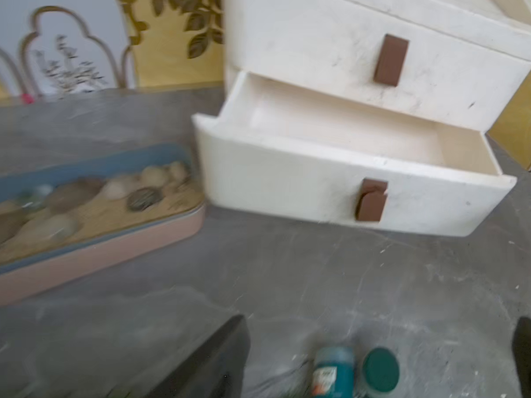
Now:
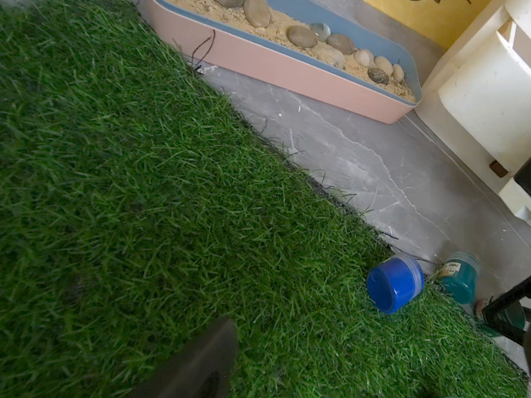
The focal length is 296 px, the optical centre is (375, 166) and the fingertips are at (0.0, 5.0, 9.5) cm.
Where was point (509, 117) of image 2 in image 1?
[280, 186]
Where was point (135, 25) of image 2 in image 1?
out of view
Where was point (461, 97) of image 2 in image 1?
[221, 191]
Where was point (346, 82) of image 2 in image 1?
[78, 252]
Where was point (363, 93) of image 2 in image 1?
[118, 243]
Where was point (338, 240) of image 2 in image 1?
out of view
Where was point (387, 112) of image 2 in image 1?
[177, 230]
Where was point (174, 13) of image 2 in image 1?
out of view
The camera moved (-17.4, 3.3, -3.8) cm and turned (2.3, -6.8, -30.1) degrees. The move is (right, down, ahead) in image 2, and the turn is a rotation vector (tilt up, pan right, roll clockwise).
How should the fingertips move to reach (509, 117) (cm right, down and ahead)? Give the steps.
Same point in image 1: (280, 186)
Lens distortion: small
With the camera's turn undone = (280, 186) rotated by (-2.3, 6.8, 30.1) degrees = (316, 157)
Shift in x = 316 - 509 = -193 px
Pixels from centre = 316 - 375 = -59 px
Depth = (focal length × move right - pixels from centre × move ahead) / shift = (296 × (-17.4) - (-59) × (-3.8)) / (-193) = (-5150.4 - 224.2) / (-193) = -5374.6 / (-193) = 27.8 cm
Right of the camera ≈ 12.6 cm
Down from the camera ≈ -4.3 cm
From the fingertips = (right, down, depth) - fingertips = (12.6, -4.3, 27.8) - (0.0, 5.0, 9.5) = (12.6, -9.3, 18.3) cm
Between the fingers? no
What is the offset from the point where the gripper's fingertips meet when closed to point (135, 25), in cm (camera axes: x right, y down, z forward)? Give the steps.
Same point in image 1: out of view, so can't triangulate
Estimated depth ≈ 22.4 cm
Right of the camera ≈ -18.3 cm
Down from the camera ≈ -10.0 cm
From the fingertips = (right, down, depth) - fingertips = (-18.3, -10.0, 22.4) - (0.0, 5.0, 9.5) = (-18.3, -15.0, 12.9) cm
Between the fingers? no
